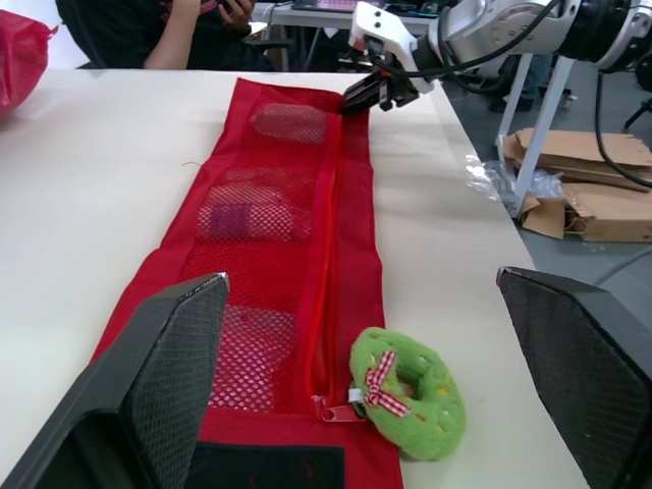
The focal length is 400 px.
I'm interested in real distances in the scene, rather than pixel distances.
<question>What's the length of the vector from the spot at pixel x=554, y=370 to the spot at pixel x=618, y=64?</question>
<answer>37.5 cm</answer>
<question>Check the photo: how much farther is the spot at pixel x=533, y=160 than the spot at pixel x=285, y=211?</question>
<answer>98.4 cm</answer>
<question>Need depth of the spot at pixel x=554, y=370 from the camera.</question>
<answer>7.9 cm</answer>
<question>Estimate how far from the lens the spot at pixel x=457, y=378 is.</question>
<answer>23.6 cm</answer>
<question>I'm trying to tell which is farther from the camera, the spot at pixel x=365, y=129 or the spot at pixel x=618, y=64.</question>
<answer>the spot at pixel x=365, y=129</answer>
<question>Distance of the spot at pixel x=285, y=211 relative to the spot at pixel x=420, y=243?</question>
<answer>11.4 cm</answer>
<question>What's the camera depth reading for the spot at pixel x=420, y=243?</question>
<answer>33.2 cm</answer>
